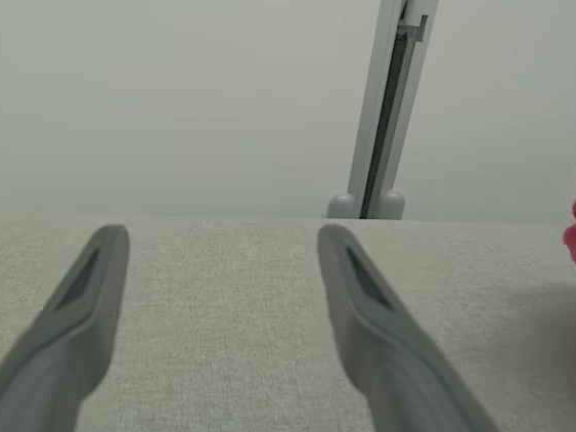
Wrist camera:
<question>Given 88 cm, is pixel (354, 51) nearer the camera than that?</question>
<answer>yep</answer>
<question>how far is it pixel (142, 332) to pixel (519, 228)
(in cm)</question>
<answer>about 34.8 cm</answer>
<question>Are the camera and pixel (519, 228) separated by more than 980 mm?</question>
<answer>nope</answer>
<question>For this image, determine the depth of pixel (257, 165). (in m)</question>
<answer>about 0.738 m</answer>
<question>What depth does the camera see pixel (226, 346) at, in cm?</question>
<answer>about 27.2 cm</answer>
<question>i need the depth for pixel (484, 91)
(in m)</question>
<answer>about 0.755 m</answer>
